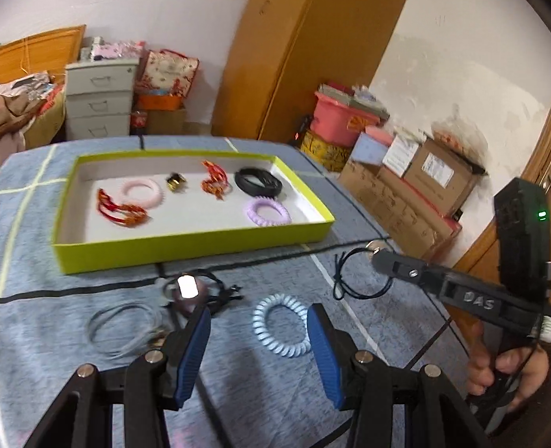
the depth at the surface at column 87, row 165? about 0.218 m
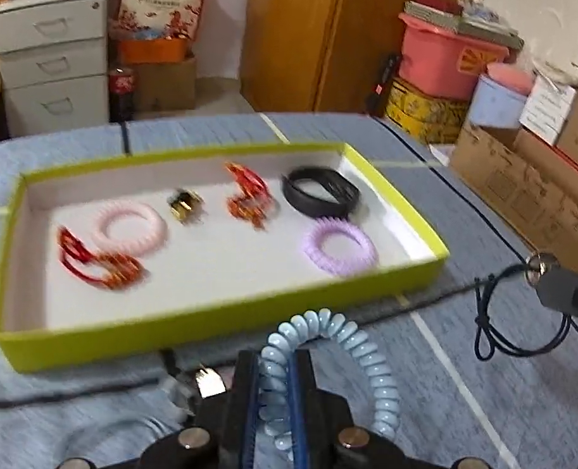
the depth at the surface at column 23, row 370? about 0.159 m
